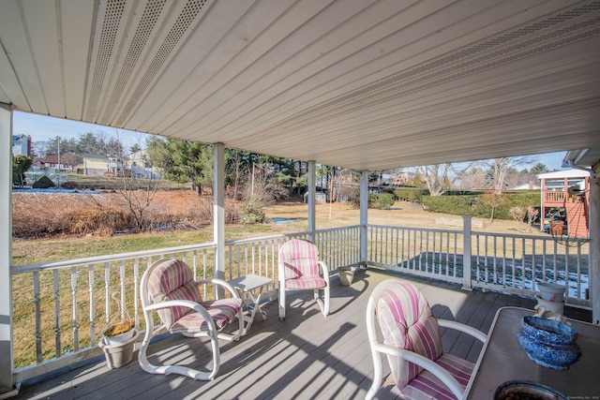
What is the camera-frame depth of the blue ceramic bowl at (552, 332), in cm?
119.6
